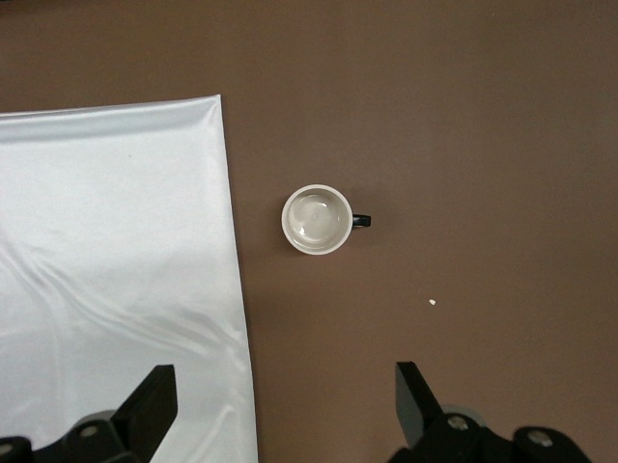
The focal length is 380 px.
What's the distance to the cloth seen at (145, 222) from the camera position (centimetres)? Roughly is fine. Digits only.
58
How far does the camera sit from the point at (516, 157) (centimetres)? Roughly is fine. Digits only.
59
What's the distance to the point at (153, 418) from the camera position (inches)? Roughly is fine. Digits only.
5
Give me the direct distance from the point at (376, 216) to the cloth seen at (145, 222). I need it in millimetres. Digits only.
361
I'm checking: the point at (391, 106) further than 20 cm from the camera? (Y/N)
Y
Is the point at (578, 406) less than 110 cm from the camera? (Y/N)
Y
